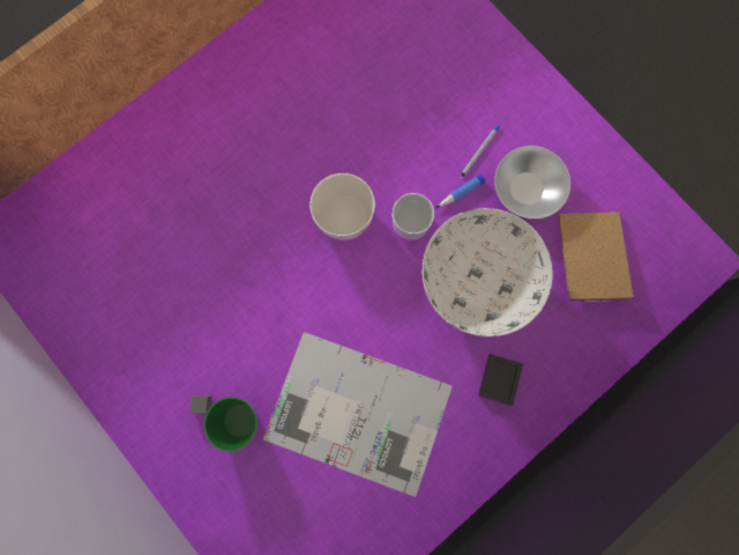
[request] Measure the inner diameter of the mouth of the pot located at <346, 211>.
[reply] 11.4 cm
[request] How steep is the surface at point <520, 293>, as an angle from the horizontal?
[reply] 51°
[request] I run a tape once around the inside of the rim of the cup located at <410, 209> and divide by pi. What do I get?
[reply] 7.4 cm
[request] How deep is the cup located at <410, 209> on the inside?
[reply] 6.0 cm
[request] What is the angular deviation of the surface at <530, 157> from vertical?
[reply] 44°
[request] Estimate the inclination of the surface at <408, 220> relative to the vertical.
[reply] 90°
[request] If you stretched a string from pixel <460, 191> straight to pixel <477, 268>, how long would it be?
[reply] 15.4 cm
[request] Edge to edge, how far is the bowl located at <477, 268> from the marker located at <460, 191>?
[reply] 7.8 cm
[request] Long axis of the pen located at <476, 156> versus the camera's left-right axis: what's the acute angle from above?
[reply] 54°
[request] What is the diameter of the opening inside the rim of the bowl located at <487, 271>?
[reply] 22.2 cm
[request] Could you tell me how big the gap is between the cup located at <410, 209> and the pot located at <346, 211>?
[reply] 3.4 cm
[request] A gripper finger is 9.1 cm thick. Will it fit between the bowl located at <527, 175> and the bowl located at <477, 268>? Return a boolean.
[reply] false
